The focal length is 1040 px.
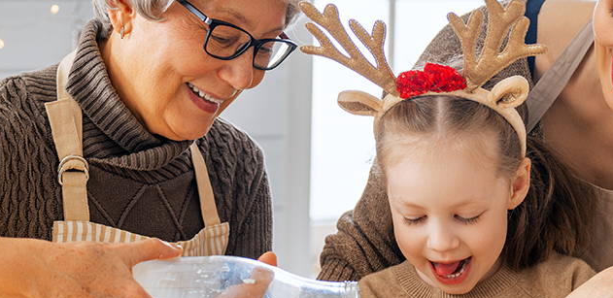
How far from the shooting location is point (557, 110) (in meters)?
1.64

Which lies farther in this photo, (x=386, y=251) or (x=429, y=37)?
(x=429, y=37)

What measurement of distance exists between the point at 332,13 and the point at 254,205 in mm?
436

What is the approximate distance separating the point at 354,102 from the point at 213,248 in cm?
32

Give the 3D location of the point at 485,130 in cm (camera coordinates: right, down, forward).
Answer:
(25, -3, 145)

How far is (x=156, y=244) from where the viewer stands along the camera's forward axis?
4.00ft

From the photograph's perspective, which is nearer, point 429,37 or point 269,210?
point 269,210

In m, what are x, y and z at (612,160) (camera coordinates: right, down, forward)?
(0.47, 0.02, 1.61)

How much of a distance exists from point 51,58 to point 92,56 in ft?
4.69

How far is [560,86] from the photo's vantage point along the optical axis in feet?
5.27

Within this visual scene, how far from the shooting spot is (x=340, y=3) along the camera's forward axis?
10.7 feet

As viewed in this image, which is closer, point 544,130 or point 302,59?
point 544,130

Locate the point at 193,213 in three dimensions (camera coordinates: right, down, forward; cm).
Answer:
(-18, 10, 161)

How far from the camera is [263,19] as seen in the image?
1451 millimetres

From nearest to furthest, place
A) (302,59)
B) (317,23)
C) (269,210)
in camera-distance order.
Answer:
(317,23)
(269,210)
(302,59)

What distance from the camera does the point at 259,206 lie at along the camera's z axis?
68.0 inches

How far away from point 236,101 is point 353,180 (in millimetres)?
488

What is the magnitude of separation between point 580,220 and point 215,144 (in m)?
0.58

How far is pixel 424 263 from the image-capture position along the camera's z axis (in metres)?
1.47

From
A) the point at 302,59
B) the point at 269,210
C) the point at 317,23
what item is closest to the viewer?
the point at 317,23

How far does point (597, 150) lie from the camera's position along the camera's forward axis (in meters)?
1.62

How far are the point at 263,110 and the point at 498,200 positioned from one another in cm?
172

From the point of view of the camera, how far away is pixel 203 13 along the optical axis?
1.41 metres
